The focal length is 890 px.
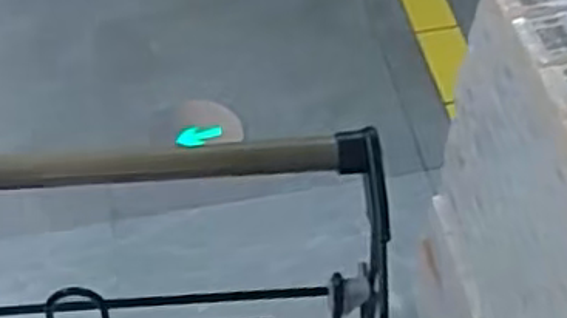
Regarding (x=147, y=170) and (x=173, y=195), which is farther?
(x=173, y=195)

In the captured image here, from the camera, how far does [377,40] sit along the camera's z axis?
202.0cm

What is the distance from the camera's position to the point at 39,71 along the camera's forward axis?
6.566 feet

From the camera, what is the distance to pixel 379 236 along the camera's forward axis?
664 mm

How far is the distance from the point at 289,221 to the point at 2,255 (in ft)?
1.712

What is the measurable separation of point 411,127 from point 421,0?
318mm

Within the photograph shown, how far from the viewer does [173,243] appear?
162.5 centimetres

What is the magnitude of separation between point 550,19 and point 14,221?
1.303 metres

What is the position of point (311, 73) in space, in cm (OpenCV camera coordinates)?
(6.3, -19.8, 203.5)

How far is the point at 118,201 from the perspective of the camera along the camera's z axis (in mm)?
1592

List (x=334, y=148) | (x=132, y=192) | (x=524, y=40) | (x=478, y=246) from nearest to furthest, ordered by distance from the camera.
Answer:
1. (x=524, y=40)
2. (x=478, y=246)
3. (x=334, y=148)
4. (x=132, y=192)

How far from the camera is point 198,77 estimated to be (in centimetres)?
203.4

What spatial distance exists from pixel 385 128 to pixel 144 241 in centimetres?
59.9

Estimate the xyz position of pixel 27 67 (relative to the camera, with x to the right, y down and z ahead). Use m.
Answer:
(-0.583, -0.209, 1.997)

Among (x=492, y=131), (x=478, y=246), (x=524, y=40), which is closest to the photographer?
(x=524, y=40)

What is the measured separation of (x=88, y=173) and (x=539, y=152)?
338 mm

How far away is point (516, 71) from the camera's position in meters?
0.457

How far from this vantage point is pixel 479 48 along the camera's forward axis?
500 millimetres

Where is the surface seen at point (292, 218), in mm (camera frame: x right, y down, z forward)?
(16, 108, 1624)

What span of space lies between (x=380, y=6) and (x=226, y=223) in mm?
706

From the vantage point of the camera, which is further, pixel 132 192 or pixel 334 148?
pixel 132 192

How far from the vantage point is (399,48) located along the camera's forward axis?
1.983 meters

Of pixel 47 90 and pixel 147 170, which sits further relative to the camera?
pixel 47 90
